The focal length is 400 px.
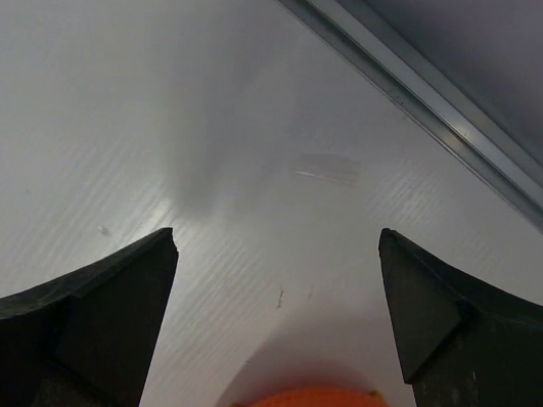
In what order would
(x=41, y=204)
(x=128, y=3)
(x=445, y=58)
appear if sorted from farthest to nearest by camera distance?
(x=445, y=58)
(x=41, y=204)
(x=128, y=3)

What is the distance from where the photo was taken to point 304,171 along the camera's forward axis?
0.213 m

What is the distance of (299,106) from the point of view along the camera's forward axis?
0.668 ft

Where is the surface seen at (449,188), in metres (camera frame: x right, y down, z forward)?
(0.100, -0.008, 0.221)

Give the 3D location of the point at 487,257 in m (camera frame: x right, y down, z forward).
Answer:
(0.129, 0.032, 0.234)

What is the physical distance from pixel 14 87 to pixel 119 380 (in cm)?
15.7

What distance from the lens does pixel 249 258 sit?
22.4cm

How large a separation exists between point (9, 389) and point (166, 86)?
15.7cm

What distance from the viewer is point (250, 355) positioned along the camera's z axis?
0.788 ft

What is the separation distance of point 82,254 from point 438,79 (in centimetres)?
22.5

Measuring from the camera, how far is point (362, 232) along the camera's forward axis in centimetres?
22.4

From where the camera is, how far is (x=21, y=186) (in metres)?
0.206

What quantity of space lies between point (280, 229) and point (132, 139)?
0.294 feet

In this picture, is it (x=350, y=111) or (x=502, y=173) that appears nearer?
(x=350, y=111)

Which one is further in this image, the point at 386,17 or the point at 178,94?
the point at 386,17

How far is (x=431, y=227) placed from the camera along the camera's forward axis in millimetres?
226

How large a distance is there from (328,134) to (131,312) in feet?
0.443

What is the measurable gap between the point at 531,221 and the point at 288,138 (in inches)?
6.09

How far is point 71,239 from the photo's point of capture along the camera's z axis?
214mm

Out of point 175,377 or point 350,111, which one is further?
point 175,377

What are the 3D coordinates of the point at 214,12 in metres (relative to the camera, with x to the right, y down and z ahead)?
(-0.027, -0.091, 0.190)

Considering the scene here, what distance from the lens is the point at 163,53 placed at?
0.193 m

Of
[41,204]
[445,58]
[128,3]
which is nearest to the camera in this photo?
[128,3]
